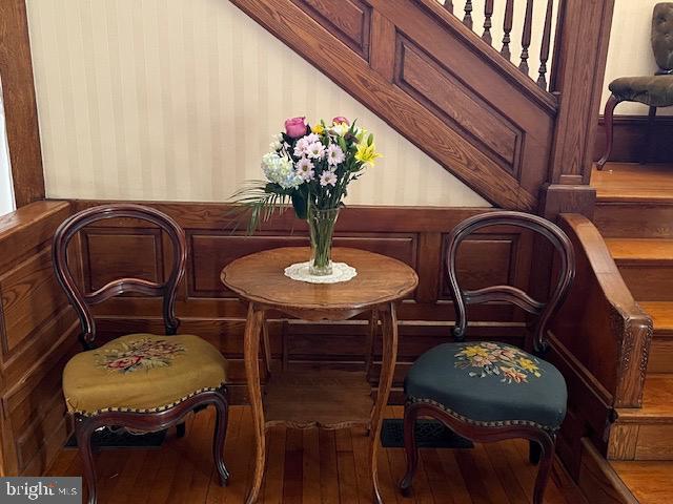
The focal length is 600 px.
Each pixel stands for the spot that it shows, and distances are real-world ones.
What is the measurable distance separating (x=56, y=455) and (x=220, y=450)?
0.69 metres

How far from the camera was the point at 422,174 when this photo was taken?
2.50m

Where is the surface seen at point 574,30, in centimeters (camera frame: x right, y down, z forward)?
(92, -86, 232)

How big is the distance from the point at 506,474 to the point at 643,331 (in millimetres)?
765

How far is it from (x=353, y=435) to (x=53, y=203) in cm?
156

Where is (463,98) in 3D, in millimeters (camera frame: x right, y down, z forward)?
(512, -622, 2420)

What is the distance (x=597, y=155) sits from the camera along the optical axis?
3820mm

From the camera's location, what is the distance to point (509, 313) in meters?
2.65

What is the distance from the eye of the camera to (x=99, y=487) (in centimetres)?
215

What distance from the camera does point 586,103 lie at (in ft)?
7.86

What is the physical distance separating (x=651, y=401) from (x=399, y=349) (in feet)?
3.27

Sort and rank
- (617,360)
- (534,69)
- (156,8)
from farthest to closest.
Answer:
(534,69), (156,8), (617,360)

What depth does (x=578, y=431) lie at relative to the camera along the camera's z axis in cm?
223

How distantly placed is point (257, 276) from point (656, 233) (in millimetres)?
1811

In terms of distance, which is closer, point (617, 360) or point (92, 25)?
point (617, 360)

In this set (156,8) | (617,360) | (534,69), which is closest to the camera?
(617,360)

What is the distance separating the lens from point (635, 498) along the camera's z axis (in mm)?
1860

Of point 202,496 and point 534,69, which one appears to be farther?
point 534,69

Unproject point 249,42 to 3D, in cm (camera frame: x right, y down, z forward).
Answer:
(-34, -83, 236)

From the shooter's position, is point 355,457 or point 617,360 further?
point 355,457

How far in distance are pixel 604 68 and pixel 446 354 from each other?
129 cm

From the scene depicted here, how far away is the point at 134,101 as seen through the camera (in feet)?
7.91

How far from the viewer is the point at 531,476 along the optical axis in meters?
2.27
